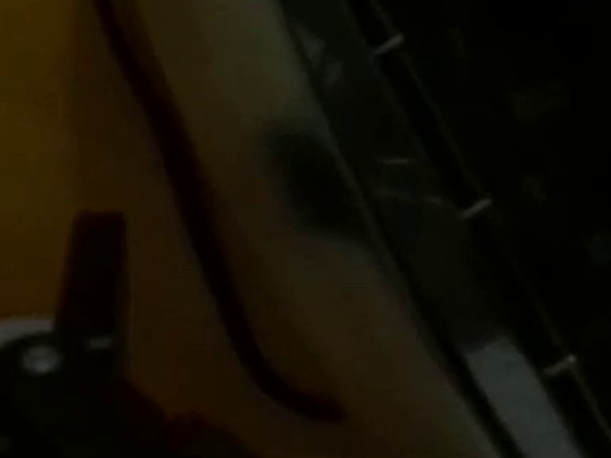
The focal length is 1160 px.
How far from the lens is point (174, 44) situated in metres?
0.155

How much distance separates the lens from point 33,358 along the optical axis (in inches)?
4.66

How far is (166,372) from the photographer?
0.346 metres

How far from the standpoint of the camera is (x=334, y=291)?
15.9cm

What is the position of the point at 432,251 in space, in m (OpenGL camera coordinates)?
(0.017, -0.003, -0.158)

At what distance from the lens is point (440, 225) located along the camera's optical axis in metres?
0.159

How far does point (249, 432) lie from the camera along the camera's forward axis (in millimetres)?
351

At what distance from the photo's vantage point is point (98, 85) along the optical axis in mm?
325

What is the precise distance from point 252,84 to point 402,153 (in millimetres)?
22

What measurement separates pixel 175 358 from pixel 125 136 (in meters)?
0.068

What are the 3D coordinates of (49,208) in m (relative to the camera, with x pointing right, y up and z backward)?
(-0.075, 0.006, -0.333)

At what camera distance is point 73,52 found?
32.2 centimetres

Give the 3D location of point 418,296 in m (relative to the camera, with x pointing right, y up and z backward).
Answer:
(0.014, -0.009, -0.156)

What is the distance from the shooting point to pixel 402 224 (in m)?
0.156
